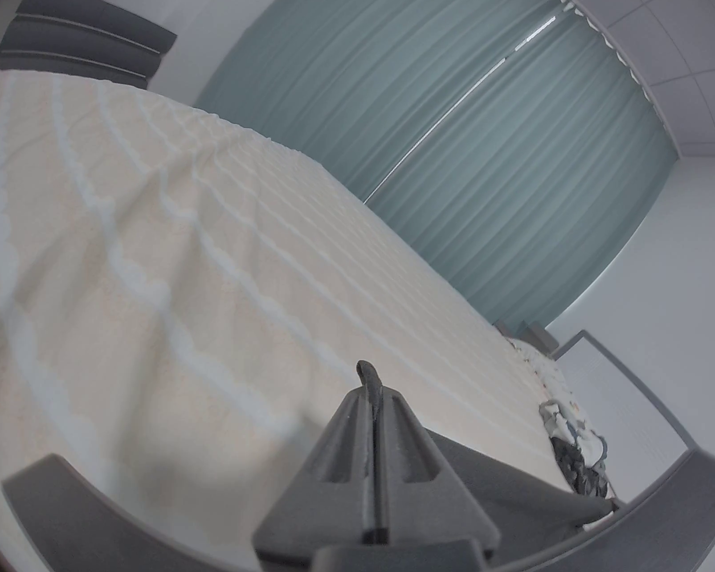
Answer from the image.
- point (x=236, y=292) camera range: 17 centimeters
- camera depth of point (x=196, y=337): 12 centimeters
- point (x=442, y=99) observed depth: 107 centimeters
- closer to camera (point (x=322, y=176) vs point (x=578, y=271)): point (x=322, y=176)
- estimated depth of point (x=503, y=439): 28 centimeters
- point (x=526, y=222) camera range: 124 centimeters
